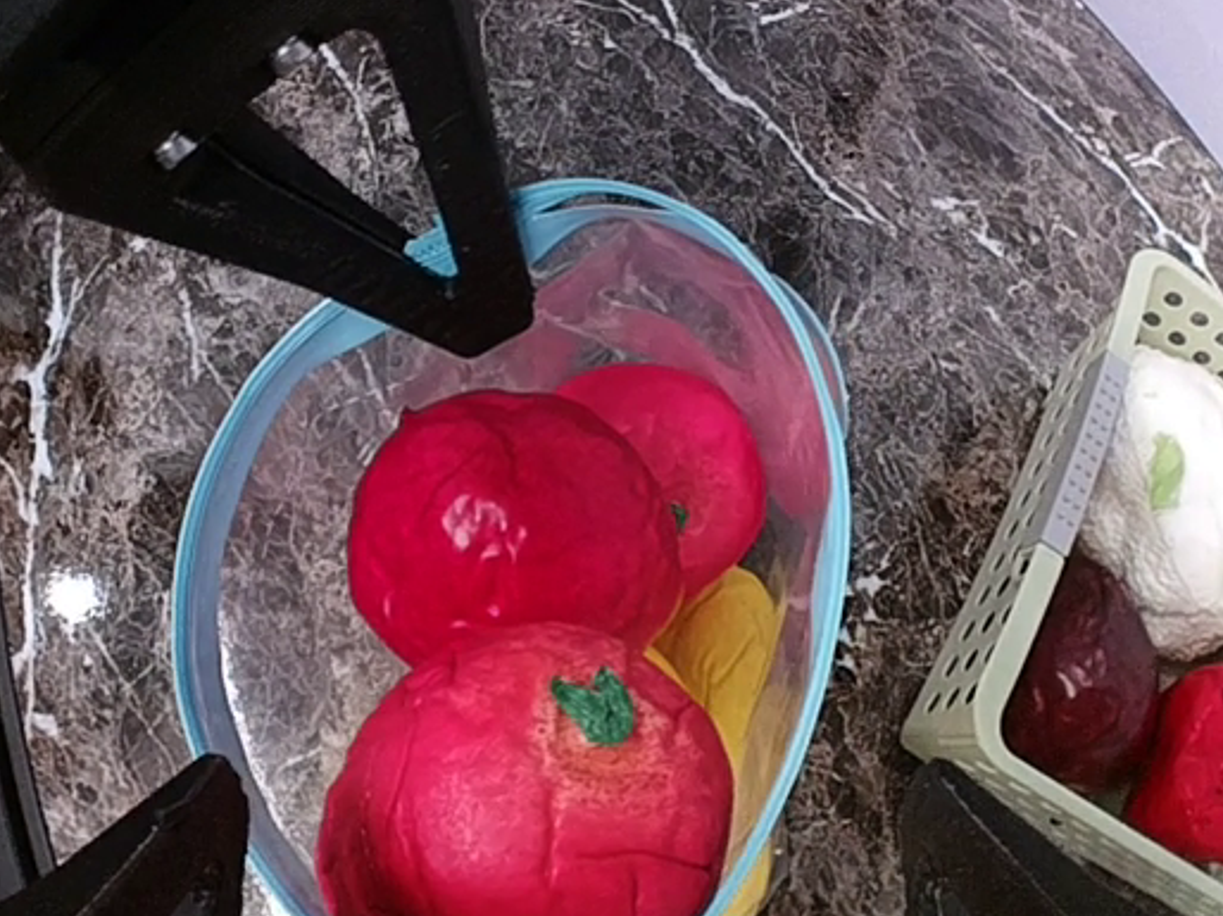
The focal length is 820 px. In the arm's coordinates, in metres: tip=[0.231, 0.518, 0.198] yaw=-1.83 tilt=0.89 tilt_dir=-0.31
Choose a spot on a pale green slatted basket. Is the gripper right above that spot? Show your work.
Pale green slatted basket: at (1169, 310)
Spot straight below the gripper: (575, 815)
Gap right in the picture ≈ 0.248 m
Gap up in the picture ≈ 0.154 m
Picture right, in the arm's axes = (cos(yaw), sin(yaw)) = (cos(-1.83), sin(-1.83)) = (-0.256, -0.967)
Picture up, in the arm's axes = (-sin(yaw), cos(yaw)) = (0.967, -0.256)
Move = gap right × picture right + gap up × picture up = 0.248 × (-0.256, -0.967) + 0.154 × (0.967, -0.256) = (0.085, -0.279) m
Goal = tip + move = (0.231, 0.518) + (0.085, -0.279) = (0.316, 0.239) m
Length of the move = √(0.085² + (-0.279)²) = 0.292 m
Lined up (within 0.02 m)? 0.292 ≥ 0.02, so no
